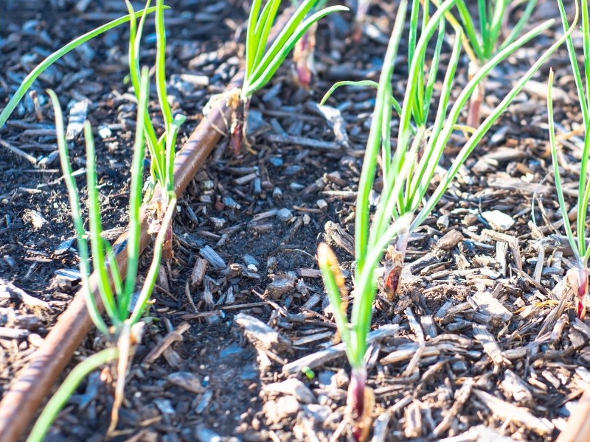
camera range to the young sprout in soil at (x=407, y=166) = 66.7 cm
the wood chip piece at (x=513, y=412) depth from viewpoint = 70.9 cm
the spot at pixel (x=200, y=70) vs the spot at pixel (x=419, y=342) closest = The spot at pixel (x=419, y=342)
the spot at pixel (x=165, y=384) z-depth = 70.9 cm
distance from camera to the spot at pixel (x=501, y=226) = 81.5 cm
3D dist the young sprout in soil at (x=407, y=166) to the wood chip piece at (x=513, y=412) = 14.0 cm
